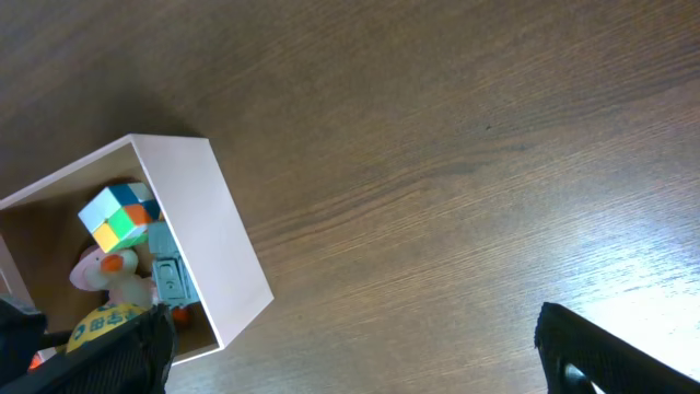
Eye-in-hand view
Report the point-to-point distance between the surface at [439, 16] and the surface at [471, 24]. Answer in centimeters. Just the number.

3.0

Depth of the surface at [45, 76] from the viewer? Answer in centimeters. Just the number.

40.8

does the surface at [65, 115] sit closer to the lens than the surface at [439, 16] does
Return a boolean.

false

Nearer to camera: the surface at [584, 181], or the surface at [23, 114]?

surface at [584, 181]

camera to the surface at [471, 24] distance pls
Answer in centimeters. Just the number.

31.2

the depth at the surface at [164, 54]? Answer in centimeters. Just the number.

37.4

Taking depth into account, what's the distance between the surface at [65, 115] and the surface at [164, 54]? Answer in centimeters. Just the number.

15.0

